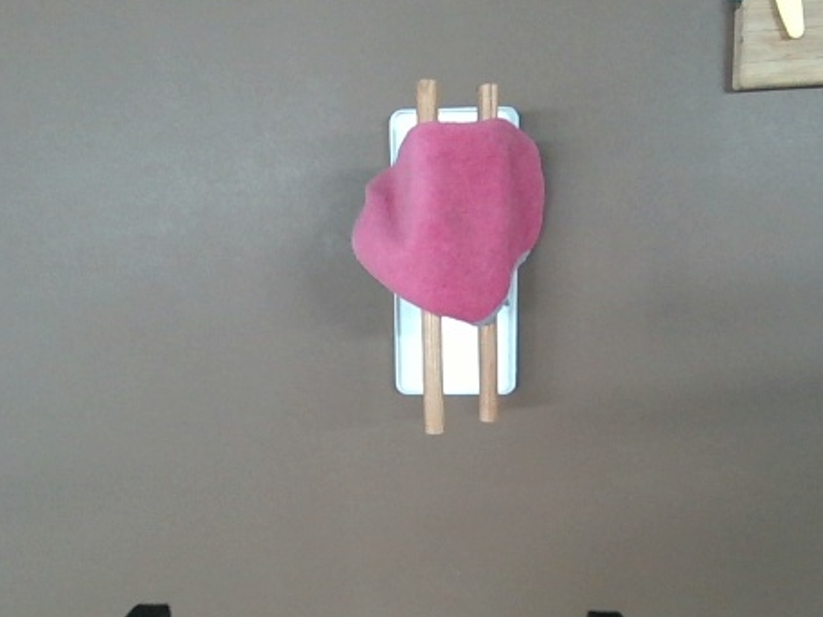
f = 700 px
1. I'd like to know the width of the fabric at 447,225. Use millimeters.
117 mm.
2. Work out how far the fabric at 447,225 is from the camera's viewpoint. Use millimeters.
472 mm.
